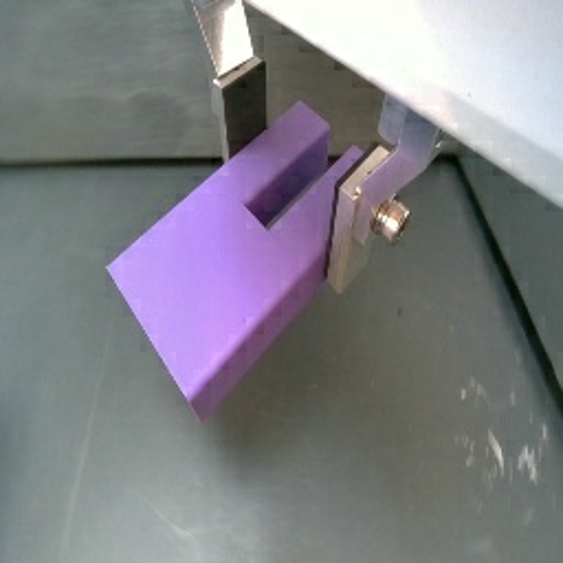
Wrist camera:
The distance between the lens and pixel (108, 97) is 26.1 cm.
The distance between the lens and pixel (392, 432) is 17.7 cm.
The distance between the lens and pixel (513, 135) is 5.7 cm.
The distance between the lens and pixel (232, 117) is 13.4 cm.
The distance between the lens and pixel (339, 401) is 18.4 cm.
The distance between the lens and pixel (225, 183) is 13.4 cm.
